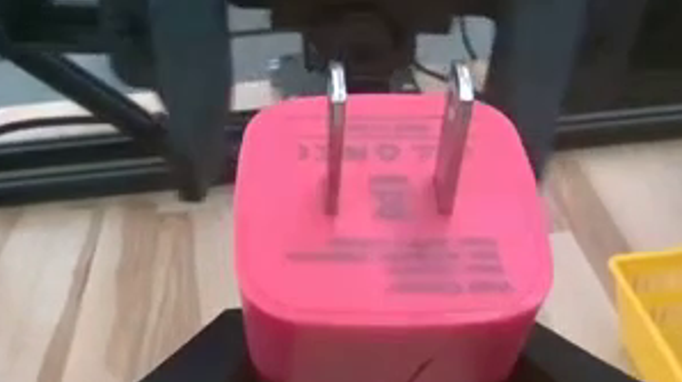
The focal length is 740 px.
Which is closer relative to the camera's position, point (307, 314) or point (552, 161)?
point (307, 314)

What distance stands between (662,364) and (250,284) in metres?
0.36

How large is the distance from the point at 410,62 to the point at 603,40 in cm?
5.0

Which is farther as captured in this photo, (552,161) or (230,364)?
(552,161)

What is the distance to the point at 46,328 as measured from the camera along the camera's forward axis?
0.49m

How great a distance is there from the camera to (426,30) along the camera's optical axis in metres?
0.19

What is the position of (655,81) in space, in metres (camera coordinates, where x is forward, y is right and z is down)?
(0.184, 0.075, -0.026)

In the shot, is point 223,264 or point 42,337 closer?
point 42,337

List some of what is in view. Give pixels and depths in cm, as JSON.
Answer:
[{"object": "pink-red charger plug", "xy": [392, 289], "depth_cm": 7.6}]

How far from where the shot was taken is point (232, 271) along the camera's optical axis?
528 mm

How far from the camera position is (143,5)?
6.34 inches

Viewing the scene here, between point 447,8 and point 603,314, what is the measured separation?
352 millimetres

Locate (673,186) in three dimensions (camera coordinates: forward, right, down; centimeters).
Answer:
(58.8, 25.5, -0.3)

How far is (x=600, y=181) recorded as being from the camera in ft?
1.96

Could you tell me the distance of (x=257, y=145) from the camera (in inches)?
3.47

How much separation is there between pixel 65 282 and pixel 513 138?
0.49m

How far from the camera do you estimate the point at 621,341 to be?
0.46 metres

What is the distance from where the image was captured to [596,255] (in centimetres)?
52.7
